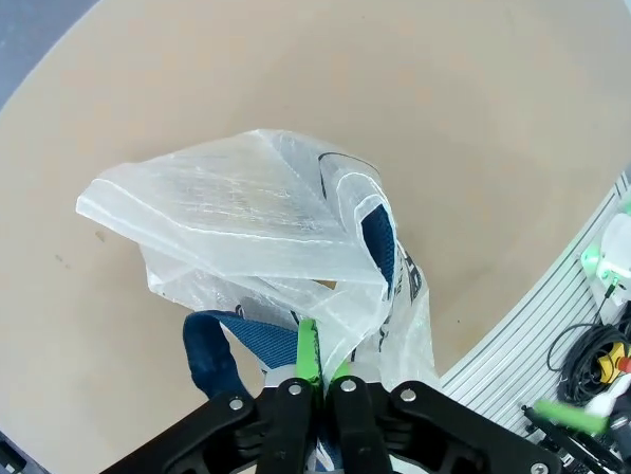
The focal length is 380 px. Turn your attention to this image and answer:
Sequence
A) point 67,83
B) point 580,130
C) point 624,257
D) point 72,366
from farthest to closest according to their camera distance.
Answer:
point 624,257
point 580,130
point 72,366
point 67,83

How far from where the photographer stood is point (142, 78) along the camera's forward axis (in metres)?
0.324

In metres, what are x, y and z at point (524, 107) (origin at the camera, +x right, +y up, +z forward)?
(0.258, 0.161, 0.406)

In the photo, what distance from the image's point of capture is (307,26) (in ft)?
1.124

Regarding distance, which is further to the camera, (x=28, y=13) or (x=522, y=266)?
(x=28, y=13)

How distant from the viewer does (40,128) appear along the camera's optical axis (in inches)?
12.25

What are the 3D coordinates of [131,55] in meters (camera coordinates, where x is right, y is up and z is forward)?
(-0.179, 0.178, 0.316)

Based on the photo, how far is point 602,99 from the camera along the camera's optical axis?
43.1cm

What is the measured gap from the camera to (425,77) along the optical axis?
376mm

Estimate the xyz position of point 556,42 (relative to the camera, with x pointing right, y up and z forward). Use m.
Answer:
(0.324, 0.263, 0.397)

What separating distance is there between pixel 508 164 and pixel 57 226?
0.514 m

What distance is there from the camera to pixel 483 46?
1.246 ft

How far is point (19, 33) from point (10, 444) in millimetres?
1897

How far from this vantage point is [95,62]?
0.309m

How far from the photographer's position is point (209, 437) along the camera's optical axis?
3.39 inches

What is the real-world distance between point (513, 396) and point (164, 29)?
88.8 cm

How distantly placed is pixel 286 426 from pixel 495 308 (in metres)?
0.446

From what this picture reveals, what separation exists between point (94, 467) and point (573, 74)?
2.842ft

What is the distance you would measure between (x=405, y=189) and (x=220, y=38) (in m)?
0.245

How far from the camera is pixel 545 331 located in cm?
68.1

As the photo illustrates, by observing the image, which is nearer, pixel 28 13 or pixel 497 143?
pixel 497 143

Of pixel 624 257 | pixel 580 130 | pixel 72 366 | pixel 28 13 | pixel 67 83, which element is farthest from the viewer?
pixel 28 13

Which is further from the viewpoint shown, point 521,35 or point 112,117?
point 521,35
